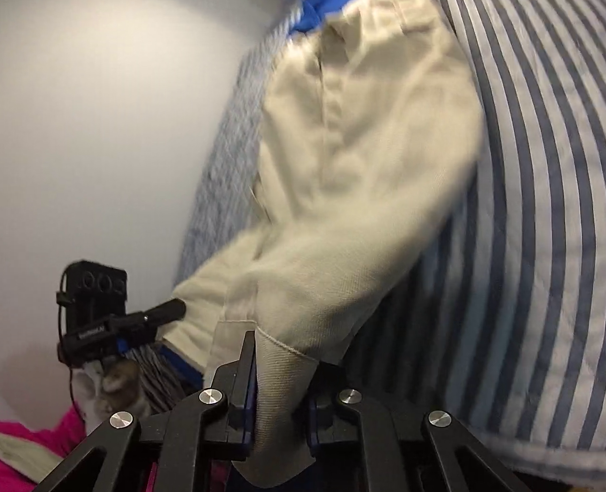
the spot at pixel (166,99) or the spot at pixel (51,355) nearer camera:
the spot at pixel (51,355)
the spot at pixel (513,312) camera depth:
0.118 m
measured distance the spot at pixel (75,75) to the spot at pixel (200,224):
0.539 m
